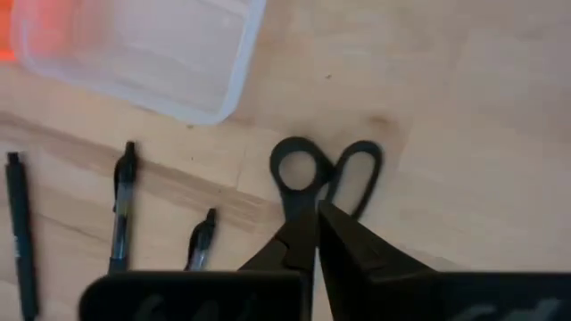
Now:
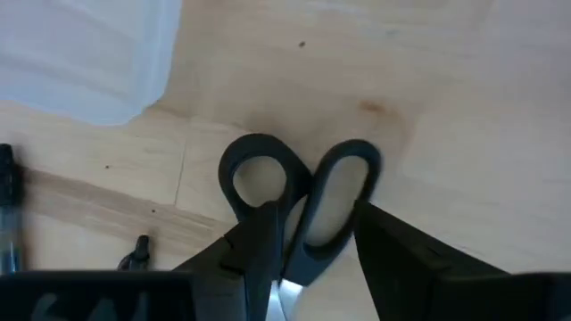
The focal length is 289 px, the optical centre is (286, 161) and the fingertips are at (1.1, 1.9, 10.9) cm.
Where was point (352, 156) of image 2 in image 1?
[362, 152]
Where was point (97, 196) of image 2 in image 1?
[182, 179]
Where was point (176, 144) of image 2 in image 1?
[239, 143]
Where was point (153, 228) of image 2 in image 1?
[218, 204]
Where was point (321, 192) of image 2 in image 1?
[339, 179]
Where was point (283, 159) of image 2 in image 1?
[314, 153]
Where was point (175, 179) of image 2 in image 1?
[237, 168]
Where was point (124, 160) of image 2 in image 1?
[203, 154]
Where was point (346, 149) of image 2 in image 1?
[358, 148]
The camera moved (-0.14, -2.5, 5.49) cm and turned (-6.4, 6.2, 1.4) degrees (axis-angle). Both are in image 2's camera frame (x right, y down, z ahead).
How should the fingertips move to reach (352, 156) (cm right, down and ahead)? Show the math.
Same point in image 1: (362, 152)
Lens distortion: small
With the camera's turn undone = (362, 152) rotated by (6.4, -6.2, -1.4) degrees = (329, 119)
Parallax in y = 119 - 156 = -37 px
Pixels from centre = 119 - 161 = -42 px
Depth = (focal length · move down - pixels from centre · move ahead) / parallax = (289 · (-2.5) - (-42) · 5.49) / (-37) = (-722.5 - (-230.58)) / (-37) = -491.92 / (-37) = 13.3 cm
Right of the camera = (x - centre x) · depth / focal length = (352 - 286) · 13.3 / 289 = 3.0 cm
Down from the camera = (y - centre y) · depth / focal length = (156 - 161) · 13.3 / 289 = -0.2 cm
From the fingertips = (right, down, depth) - fingertips = (3.0, -0.2, 13.3) - (1.1, 1.9, 10.9) = (1.9, -2.1, 2.4) cm
Between the fingers? no
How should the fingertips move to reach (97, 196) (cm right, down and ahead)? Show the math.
Same point in image 1: (182, 179)
Lens distortion: small
With the camera's turn undone = (182, 179) rotated by (6.4, -6.2, -1.4) degrees = (145, 150)
Parallax in x = 145 - 97 = 48 px
Pixels from centre = 145 - 286 = -141 px
Depth = (focal length · move right - pixels from centre · move ahead) / parallax = (289 · (-0.14) - (-141) · 5.49) / 48 = (-40.46 - (-774.09)) / 48 = 733.63 / 48 = 15.3 cm
Right of the camera = (x - centre x) · depth / focal length = (97 - 286) · 15.3 / 289 = -10.0 cm
Down from the camera = (y - centre y) · depth / focal length = (196 - 161) · 15.3 / 289 = 1.9 cm
From the fingertips = (right, down, depth) - fingertips = (-10.0, 1.9, 15.3) - (1.1, 1.9, 10.9) = (-11.1, 0.0, 4.4) cm
Between the fingers? no
